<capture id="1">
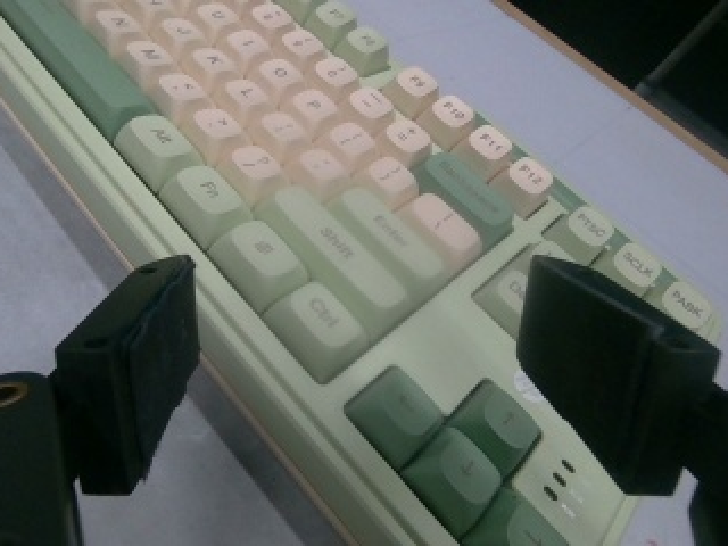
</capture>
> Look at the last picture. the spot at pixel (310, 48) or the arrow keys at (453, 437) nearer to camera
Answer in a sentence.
Comparing the spot at pixel (310, 48) and the arrow keys at (453, 437), the smaller distance from the camera belongs to the arrow keys at (453, 437).
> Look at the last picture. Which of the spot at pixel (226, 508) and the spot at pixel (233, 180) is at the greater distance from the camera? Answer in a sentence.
Given the spot at pixel (226, 508) and the spot at pixel (233, 180), the farther one from the lens is the spot at pixel (233, 180).
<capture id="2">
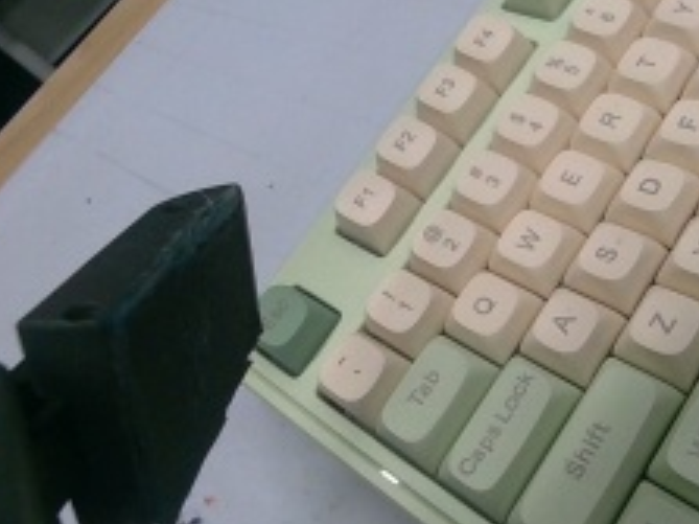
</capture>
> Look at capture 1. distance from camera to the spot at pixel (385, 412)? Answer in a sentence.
Looking through the camera, the spot at pixel (385, 412) is about 4.5 inches away.
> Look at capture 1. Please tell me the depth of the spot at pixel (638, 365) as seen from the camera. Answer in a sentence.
From the lens, the spot at pixel (638, 365) is about 2.9 inches away.
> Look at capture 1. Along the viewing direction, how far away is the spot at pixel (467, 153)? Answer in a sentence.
The depth of the spot at pixel (467, 153) is 7.3 inches.
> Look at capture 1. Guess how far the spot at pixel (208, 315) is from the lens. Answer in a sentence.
From where the picture was taken, the spot at pixel (208, 315) is about 4.7 inches away.
